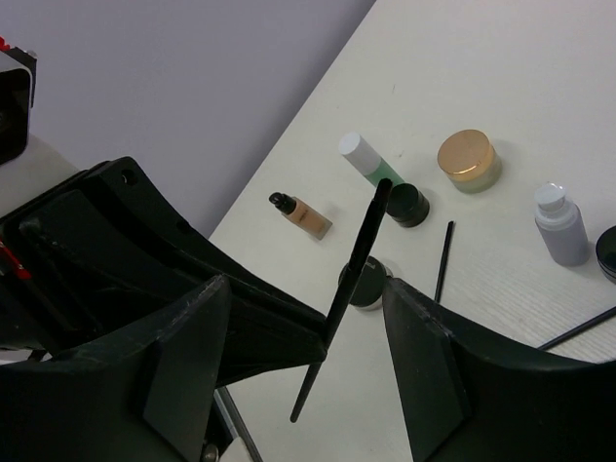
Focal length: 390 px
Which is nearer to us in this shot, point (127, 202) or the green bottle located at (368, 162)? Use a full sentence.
Checking point (127, 202) against the green bottle located at (368, 162), the one with less depth is point (127, 202).
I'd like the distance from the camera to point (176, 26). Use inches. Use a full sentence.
The camera sees point (176, 26) at a depth of 24 inches.
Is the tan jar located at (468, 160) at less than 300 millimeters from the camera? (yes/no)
no
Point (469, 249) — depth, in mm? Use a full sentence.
The z-distance from the camera to point (469, 249) is 407 millimeters.
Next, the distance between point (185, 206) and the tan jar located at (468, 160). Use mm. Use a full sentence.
Measured point to point, point (185, 206) and the tan jar located at (468, 160) are 521 millimeters apart.
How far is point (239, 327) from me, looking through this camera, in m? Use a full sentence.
The z-distance from the camera to point (239, 327) is 0.16 meters.
